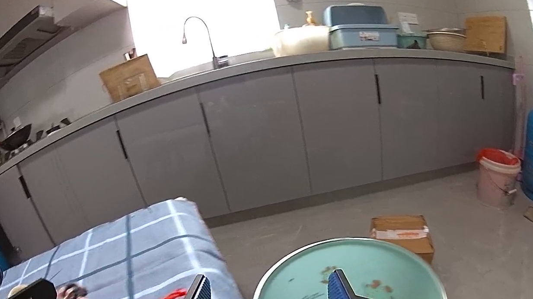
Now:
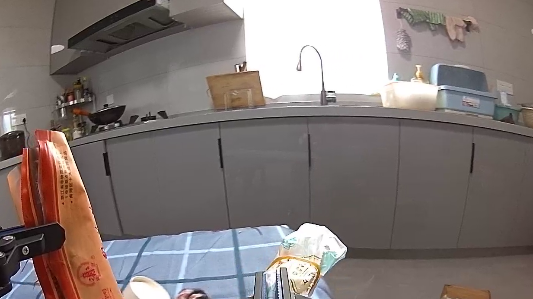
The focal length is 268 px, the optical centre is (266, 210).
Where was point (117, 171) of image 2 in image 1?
[36, 191]
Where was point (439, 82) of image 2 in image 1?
[333, 23]
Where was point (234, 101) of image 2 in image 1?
[130, 89]
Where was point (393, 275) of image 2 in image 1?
[321, 221]
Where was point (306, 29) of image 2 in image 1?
[190, 2]
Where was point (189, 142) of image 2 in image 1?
[91, 142]
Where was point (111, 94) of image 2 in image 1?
[17, 116]
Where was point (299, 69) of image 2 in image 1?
[184, 42]
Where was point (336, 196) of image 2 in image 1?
[242, 157]
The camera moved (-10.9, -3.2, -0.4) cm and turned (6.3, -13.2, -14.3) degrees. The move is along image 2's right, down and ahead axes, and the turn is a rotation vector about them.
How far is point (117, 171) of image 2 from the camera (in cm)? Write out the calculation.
Match in image 1: (36, 191)
Lens distortion: too large to triangulate
Depth by eye ≈ 146.4 cm
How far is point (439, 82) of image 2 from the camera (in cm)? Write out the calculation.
Match in image 1: (333, 23)
Lens distortion: too large to triangulate
Depth by eye ≈ 117.8 cm
